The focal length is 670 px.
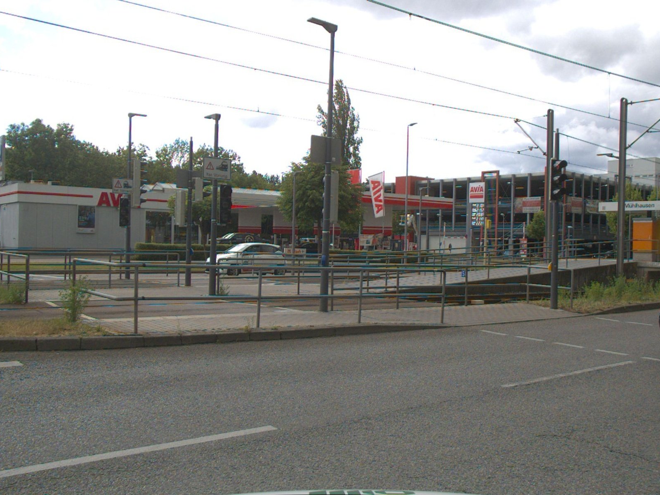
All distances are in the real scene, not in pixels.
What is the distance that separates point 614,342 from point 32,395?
8.63 m

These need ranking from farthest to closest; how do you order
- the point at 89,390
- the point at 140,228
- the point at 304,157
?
the point at 140,228 → the point at 304,157 → the point at 89,390

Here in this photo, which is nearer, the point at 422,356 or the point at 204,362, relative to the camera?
the point at 204,362

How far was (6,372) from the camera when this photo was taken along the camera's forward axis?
23.0 ft

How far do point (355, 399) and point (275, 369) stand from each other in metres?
1.42

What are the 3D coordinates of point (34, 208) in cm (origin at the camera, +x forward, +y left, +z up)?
(4372, 1944, 245)

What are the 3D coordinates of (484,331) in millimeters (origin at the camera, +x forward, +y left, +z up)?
(11483, -2648, -1383)

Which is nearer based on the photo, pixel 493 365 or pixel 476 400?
pixel 476 400

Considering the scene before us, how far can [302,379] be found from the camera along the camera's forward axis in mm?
7225

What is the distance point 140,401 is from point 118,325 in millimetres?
3970

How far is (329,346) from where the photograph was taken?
9.47 m

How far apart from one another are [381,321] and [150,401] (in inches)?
239

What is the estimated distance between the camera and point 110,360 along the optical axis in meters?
7.77

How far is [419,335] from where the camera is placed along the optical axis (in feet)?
35.0

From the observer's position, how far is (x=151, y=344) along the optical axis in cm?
868

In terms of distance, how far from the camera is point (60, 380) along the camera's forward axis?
6.80 m

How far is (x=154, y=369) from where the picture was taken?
7425mm

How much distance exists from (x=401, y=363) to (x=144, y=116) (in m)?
16.5

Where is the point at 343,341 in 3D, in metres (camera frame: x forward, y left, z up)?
(9.88, -0.20, -1.33)

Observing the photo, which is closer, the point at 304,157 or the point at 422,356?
the point at 422,356

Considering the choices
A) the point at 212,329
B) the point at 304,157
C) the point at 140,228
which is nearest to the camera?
the point at 212,329

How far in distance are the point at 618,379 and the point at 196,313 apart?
7.08m

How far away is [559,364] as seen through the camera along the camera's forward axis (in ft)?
28.4
